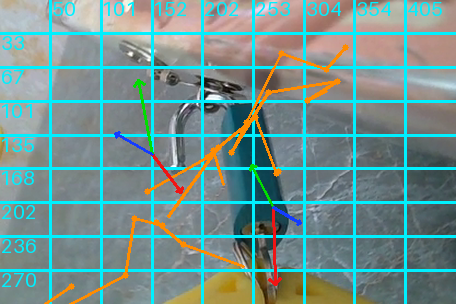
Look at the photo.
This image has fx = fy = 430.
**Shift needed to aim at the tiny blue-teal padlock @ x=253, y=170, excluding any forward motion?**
0.5 centimetres left and 2.8 centimetres up

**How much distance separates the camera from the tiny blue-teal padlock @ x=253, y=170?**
8.4 centimetres

